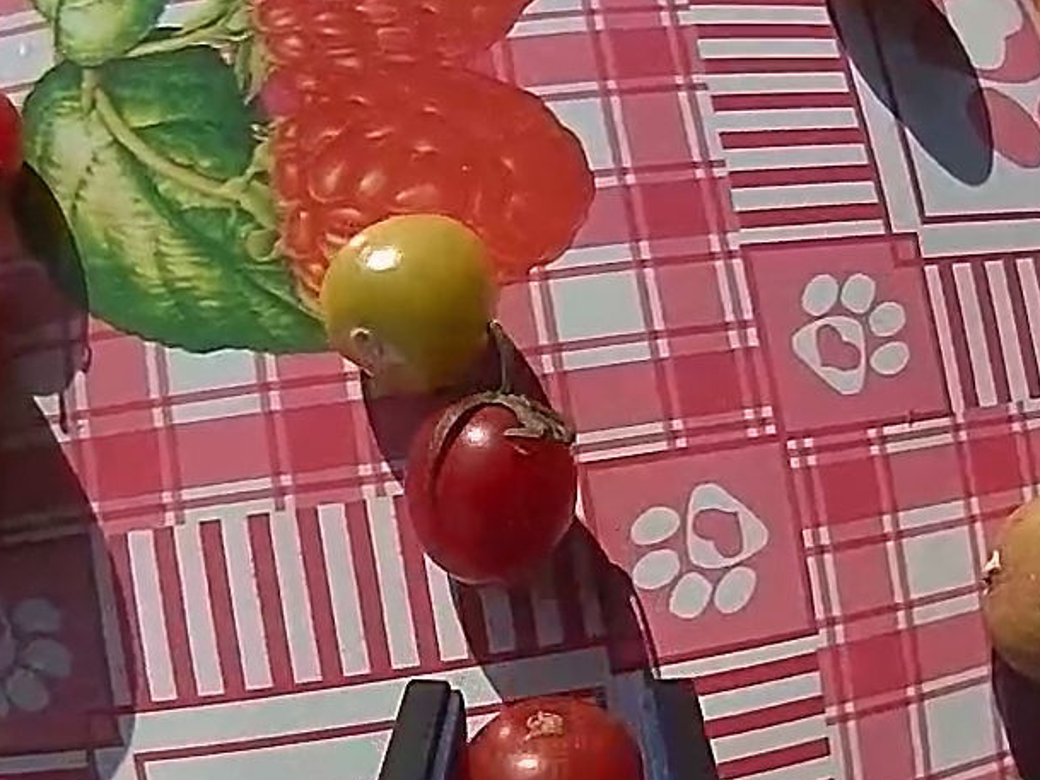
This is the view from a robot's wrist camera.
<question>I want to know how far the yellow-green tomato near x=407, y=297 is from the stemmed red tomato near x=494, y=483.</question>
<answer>From the yellow-green tomato near x=407, y=297 to the stemmed red tomato near x=494, y=483 it is 2.5 centimeters.</answer>
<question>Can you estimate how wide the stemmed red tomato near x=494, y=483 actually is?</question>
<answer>The breadth of the stemmed red tomato near x=494, y=483 is about 2.1 centimeters.</answer>
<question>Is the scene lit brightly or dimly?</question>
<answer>It is brightly lit by strong light that casts dark, sharp shadows on the tablecloth.</answer>
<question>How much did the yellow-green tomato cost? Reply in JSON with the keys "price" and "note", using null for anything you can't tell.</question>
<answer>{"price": null, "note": "The photo doesn't show what it cost, so I can't tell."}</answer>
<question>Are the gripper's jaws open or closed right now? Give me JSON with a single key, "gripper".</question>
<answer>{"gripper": "open"}</answer>
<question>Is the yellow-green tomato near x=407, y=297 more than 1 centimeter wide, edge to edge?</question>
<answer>Yes.</answer>
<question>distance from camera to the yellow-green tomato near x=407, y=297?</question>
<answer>The range from the camera to the yellow-green tomato near x=407, y=297 is 12.5 centimeters.</answer>
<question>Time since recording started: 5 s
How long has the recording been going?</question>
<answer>The recording has been going for 5 seconds.</answer>
